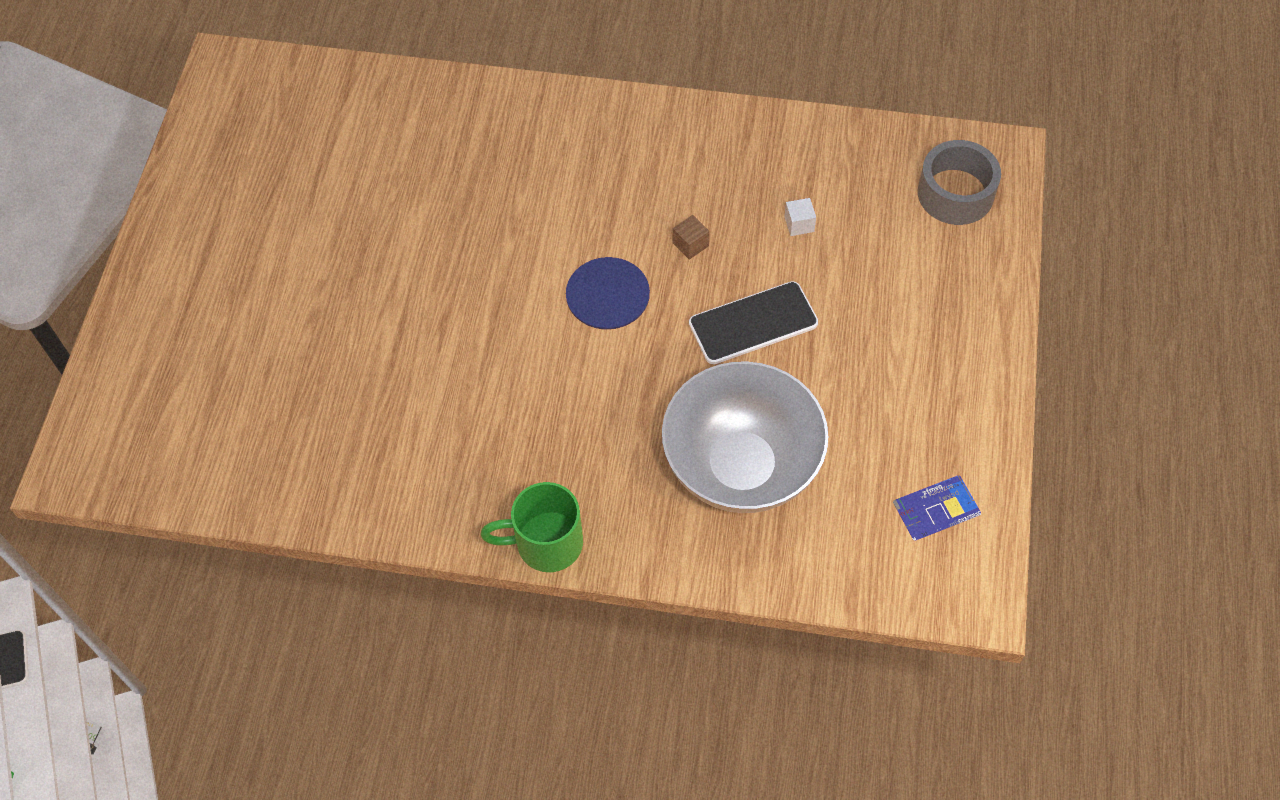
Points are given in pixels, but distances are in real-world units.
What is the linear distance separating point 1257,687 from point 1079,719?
29.5 centimetres

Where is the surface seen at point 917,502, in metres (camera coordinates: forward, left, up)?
(1.724, -0.315, -0.116)

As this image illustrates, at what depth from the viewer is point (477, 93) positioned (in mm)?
2024

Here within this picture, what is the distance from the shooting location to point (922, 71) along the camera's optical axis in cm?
305.8

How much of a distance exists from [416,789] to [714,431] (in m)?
0.943

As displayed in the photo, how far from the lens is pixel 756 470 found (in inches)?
68.64

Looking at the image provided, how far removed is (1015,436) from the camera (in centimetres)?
176.4

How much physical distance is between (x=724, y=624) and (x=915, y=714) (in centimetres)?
33.7

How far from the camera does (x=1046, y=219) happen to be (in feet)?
9.443

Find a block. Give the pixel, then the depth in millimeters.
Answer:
[800,217], 1881 millimeters

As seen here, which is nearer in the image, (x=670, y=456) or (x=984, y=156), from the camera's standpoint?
(x=670, y=456)

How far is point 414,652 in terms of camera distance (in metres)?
2.484

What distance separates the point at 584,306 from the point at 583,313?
1.0 centimetres

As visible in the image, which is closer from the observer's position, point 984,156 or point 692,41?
point 984,156

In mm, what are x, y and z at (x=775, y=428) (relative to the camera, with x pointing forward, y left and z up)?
(1762, -157, -33)

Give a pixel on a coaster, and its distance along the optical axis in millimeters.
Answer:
(607, 293), 1863 millimeters

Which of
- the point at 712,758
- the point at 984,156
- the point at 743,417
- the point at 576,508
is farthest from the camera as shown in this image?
the point at 712,758

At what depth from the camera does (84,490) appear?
1.750 metres

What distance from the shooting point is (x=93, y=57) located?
3112 mm
